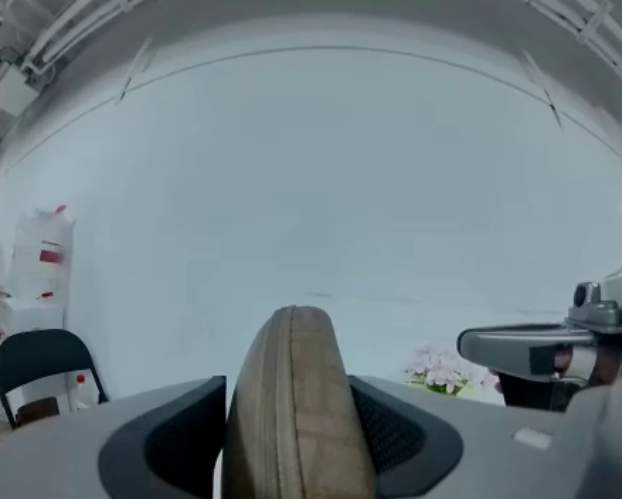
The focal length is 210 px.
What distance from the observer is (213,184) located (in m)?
0.705

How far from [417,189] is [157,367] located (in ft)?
3.581

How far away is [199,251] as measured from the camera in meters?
0.660

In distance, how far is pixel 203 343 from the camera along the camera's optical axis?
0.595m

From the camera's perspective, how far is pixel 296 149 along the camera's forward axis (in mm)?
715

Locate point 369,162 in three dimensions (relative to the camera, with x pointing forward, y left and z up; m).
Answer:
(0.697, -0.194, 0.289)

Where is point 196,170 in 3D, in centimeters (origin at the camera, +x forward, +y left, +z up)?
(72.1, 41.9, 30.8)

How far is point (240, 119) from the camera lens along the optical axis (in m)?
0.753

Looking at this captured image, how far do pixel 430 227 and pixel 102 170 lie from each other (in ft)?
4.731

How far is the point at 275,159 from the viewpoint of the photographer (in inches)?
28.00

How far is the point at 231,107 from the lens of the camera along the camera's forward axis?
0.769m

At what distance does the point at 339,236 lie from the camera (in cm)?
65.3

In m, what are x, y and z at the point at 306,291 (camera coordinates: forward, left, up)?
(0.623, 0.011, -0.123)

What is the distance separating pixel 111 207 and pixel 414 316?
1.265 m

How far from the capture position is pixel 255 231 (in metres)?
0.665

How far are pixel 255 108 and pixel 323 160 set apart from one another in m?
0.366

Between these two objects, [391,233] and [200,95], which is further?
[200,95]

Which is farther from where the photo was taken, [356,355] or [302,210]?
[302,210]

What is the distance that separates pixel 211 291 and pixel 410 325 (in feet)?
2.058

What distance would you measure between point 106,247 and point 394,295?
113.3cm

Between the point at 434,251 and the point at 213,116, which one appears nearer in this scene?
the point at 434,251
